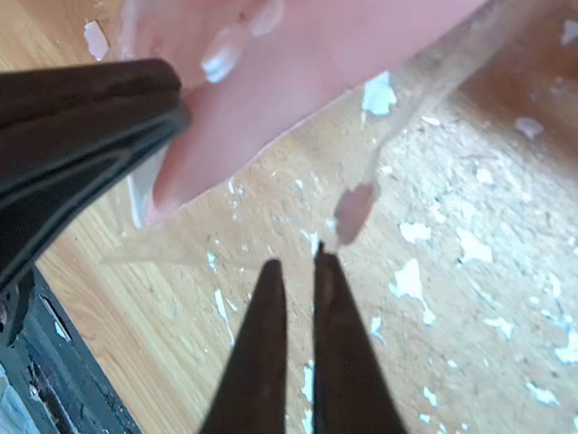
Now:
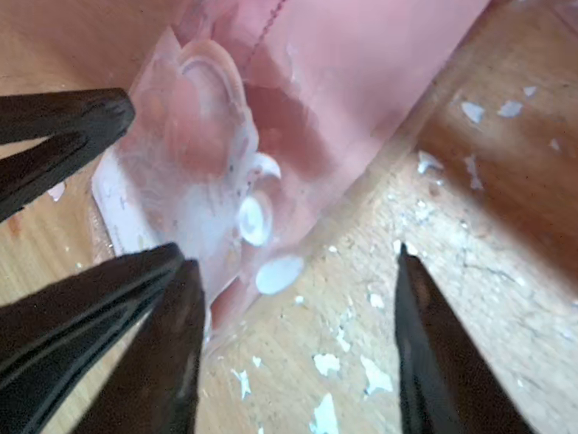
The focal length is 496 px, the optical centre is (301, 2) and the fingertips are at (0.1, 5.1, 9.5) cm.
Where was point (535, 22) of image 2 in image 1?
out of view
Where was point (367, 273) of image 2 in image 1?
[478, 147]
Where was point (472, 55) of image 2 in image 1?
out of view
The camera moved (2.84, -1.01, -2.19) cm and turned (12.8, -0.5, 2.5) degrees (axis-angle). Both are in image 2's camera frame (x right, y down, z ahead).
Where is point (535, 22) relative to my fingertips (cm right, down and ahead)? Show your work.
Match in image 1: out of view, so can't triangulate
Depth by eye ≈ 10.7 cm
Right of the camera = (x - centre x) · depth / focal length = (535 - 301) · 10.7 / 496 = 5.0 cm
Down from the camera = (y - centre y) · depth / focal length = (22 - 2) · 10.7 / 496 = 0.4 cm
Offset = (right, down, depth) - fingertips = (5.0, 0.4, 10.7) - (0.1, 5.1, 9.5) = (4.9, -4.7, 1.2) cm
Between the fingers? no
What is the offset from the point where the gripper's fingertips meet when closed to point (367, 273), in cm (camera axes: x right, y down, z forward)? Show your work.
Match in image 1: (478, 147)
Lens distortion: small
Corrected for the turn = (478, 147) rotated by (-12.8, 0.5, -2.5) degrees = (510, 270)
Parallax in x = 510 - 367 = 143 px
Pixels from centre = 510 - 301 = 209 px
Depth = (focal length · move right - pixels from centre · move ahead) / parallax = (496 · 2.84 - 209 · (-2.19)) / 143 = (1408.64 - (-457.71)) / 143 = 1866.35 / 143 = 13.1 cm
Right of the camera ≈ 1.8 cm
Down from the camera ≈ 6.7 cm
Offset = (right, down, depth) - fingertips = (1.8, 6.7, 13.1) - (0.1, 5.1, 9.5) = (1.7, 1.6, 3.6) cm
Between the fingers? no
